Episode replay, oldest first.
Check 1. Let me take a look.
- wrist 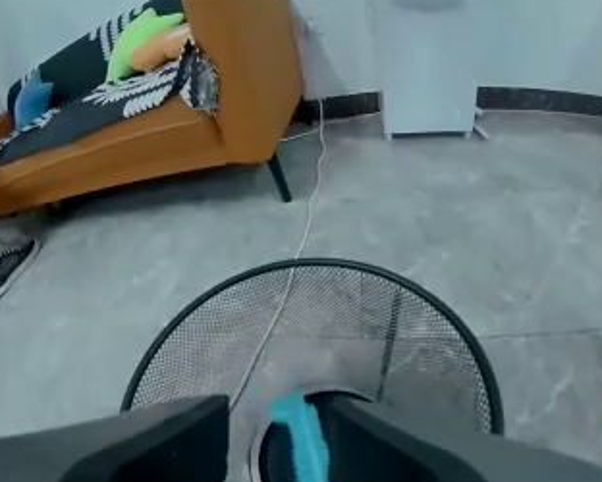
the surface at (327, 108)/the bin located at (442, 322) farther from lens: the surface at (327, 108)
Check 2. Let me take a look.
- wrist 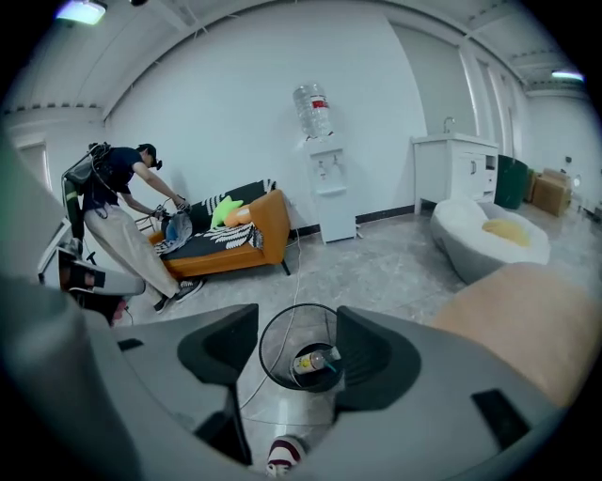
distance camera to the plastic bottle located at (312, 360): 37.1 cm
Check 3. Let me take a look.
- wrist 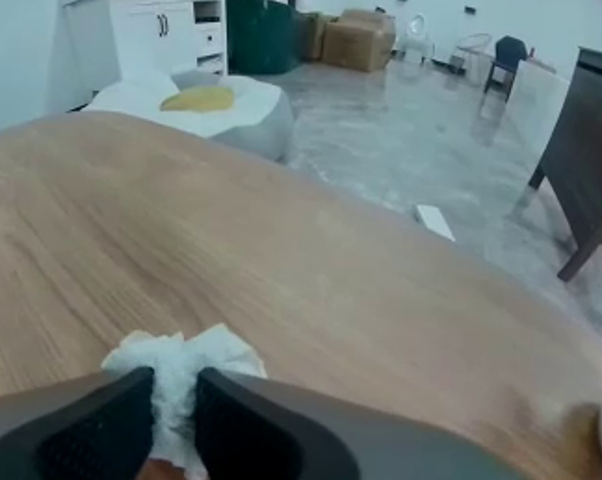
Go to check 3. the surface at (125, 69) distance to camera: 110.9 cm
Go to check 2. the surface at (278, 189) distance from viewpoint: 127.1 cm
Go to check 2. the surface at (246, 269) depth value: 114.6 cm
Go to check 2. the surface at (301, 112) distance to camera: 87.4 cm
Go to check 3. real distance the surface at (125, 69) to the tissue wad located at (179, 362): 160.1 cm
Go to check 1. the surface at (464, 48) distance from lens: 70.6 cm
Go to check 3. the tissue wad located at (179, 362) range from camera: 9.7 cm
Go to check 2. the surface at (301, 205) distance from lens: 134.9 cm
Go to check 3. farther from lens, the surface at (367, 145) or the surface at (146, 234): the surface at (367, 145)
